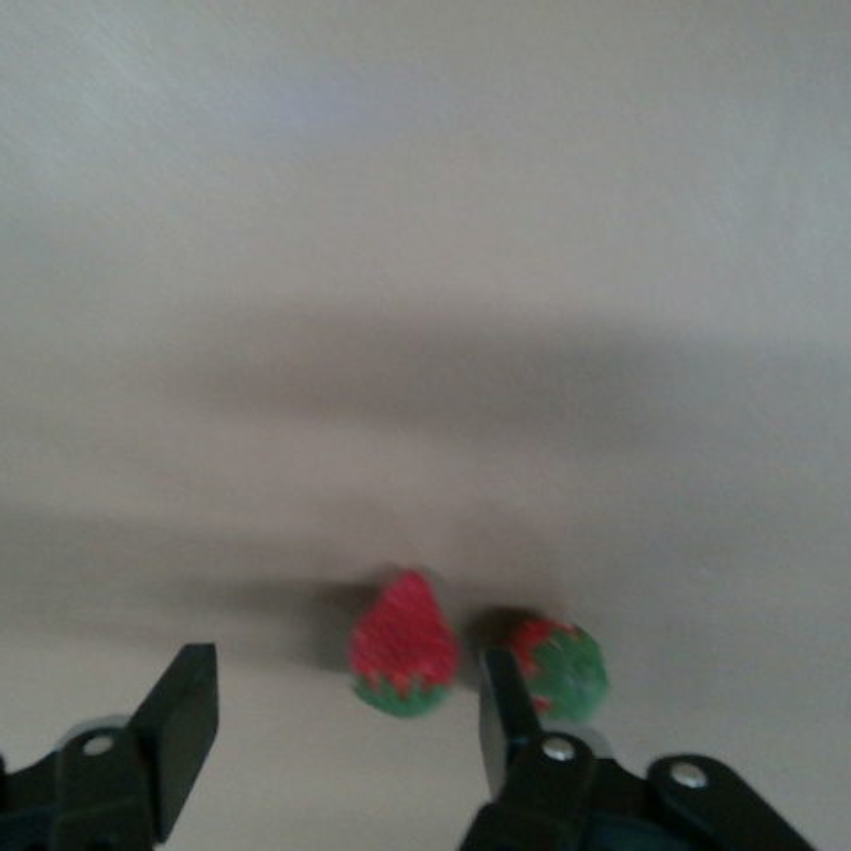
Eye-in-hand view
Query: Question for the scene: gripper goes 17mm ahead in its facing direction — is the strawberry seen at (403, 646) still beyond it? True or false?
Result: True
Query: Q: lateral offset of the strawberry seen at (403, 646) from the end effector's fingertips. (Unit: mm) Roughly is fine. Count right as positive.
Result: 13
